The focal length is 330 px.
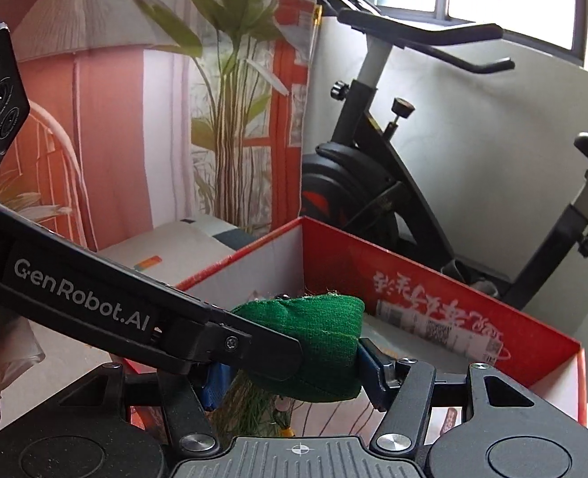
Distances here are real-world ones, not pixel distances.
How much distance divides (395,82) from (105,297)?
109.2 cm

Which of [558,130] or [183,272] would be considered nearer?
[183,272]

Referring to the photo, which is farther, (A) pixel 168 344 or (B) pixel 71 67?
(B) pixel 71 67

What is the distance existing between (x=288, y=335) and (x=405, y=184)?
0.717 meters

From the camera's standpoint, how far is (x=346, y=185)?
0.853 meters

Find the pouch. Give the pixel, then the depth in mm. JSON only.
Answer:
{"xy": [325, 334], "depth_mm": 124}

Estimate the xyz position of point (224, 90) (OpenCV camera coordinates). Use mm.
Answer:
(-125, -268, 550)

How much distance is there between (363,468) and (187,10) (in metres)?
0.581

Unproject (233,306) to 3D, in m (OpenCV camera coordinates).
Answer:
(-0.052, 0.057, 0.280)

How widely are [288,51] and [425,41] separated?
294 mm

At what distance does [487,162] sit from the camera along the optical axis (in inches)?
33.32

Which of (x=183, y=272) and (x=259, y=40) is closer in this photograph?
(x=183, y=272)

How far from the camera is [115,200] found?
47.5 centimetres

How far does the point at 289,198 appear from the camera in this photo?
79.8cm

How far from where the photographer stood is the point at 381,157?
2.573 feet

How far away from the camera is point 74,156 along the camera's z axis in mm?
389

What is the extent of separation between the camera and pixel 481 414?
58 mm

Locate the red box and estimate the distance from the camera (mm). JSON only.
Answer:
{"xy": [446, 293], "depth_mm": 267}

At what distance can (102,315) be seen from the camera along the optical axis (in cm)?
6.8
